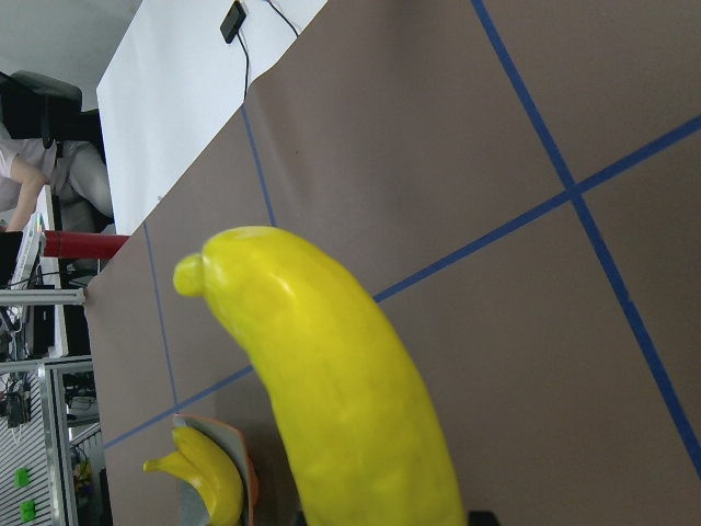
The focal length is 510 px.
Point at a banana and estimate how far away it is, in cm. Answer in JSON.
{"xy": [356, 419], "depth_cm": 12.8}
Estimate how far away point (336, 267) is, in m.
0.150
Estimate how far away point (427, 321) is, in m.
0.556
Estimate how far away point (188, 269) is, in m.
0.166
